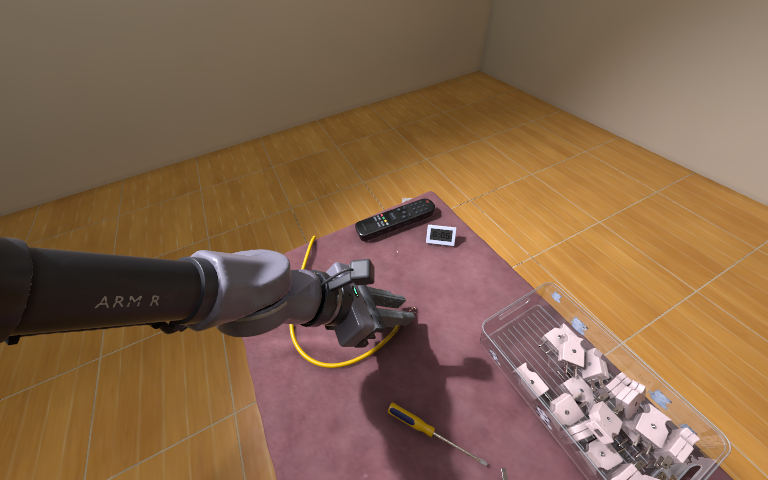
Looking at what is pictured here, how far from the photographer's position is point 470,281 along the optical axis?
1.831 feet

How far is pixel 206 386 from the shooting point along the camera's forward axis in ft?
3.098

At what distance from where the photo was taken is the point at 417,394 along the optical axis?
438 millimetres

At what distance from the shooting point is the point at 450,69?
2303mm

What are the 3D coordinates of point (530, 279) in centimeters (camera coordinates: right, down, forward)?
(57.8, 15.6, 113.9)

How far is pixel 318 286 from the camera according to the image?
33.5 cm

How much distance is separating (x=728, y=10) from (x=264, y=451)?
2387mm

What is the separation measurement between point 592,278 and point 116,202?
233.5 cm

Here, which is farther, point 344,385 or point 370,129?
point 370,129

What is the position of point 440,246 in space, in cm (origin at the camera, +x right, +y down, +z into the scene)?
(12.1, 1.4, 61.6)

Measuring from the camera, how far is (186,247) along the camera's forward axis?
1.334 m

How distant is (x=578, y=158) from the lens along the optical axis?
1615 mm

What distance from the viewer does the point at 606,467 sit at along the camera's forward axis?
35.9cm

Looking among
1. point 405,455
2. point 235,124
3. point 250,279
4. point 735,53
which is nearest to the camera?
point 250,279

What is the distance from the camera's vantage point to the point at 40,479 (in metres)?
0.809

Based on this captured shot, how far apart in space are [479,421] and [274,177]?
1568 mm

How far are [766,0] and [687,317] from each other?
1.264m

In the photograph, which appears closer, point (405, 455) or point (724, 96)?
point (405, 455)

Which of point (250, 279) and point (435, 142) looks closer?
point (250, 279)

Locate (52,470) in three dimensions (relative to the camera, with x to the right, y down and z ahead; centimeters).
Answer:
(-94.3, 65.6, 82.1)

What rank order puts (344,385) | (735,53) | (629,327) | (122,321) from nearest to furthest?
(122,321)
(344,385)
(629,327)
(735,53)

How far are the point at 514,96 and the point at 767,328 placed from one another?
180.3 cm

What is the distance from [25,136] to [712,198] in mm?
3294
